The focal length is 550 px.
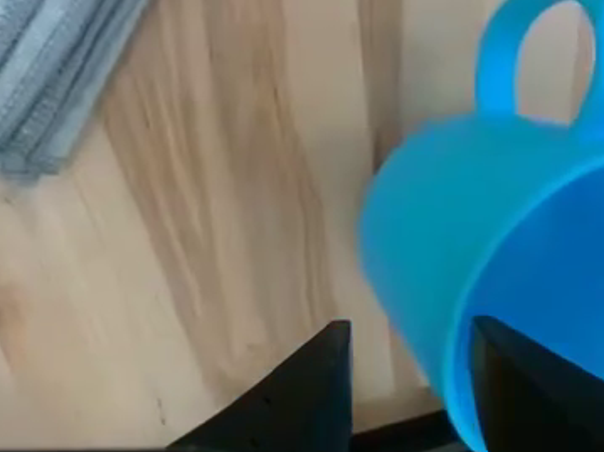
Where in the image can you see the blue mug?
(556, 242)

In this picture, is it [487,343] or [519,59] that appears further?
[519,59]

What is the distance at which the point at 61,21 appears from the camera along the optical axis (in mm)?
152

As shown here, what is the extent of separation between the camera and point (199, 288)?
0.659 ft

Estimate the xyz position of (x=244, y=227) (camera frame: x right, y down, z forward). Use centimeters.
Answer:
(-2.0, 0.1, 19.7)

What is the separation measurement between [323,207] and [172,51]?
7.2 cm

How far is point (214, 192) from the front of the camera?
19.1 cm

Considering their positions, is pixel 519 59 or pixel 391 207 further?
pixel 519 59

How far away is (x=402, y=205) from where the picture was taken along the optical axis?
150mm

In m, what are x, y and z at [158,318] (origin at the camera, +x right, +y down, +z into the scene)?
(-0.051, 0.034, 0.202)

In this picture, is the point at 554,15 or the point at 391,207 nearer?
the point at 391,207

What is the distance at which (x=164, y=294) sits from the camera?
0.653 feet

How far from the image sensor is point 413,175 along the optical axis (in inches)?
6.10

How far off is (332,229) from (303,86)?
5.3cm

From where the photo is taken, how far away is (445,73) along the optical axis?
19.4cm

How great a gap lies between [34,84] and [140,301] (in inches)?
3.13

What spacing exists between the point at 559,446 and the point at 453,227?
0.067 metres

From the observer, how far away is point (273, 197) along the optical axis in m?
0.196
